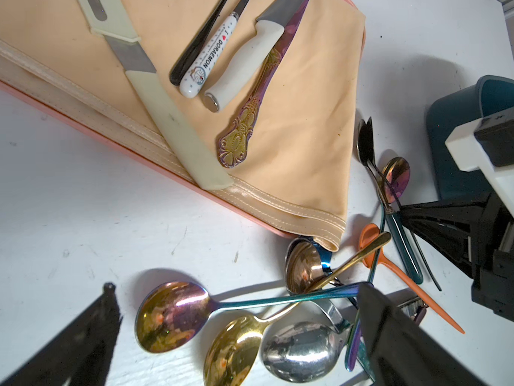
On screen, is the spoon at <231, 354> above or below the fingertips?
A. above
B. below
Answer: B. below
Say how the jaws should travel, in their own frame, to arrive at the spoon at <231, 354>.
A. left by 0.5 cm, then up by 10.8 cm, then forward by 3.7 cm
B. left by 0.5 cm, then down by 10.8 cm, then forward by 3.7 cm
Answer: B. left by 0.5 cm, then down by 10.8 cm, then forward by 3.7 cm
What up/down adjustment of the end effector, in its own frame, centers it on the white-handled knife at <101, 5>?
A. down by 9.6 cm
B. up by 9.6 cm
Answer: B. up by 9.6 cm
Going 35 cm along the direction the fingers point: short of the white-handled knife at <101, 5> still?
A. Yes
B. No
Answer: B. No
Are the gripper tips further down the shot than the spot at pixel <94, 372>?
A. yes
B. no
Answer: B. no
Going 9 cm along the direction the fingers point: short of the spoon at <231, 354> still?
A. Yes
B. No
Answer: B. No
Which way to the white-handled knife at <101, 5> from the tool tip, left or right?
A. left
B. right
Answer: A. left
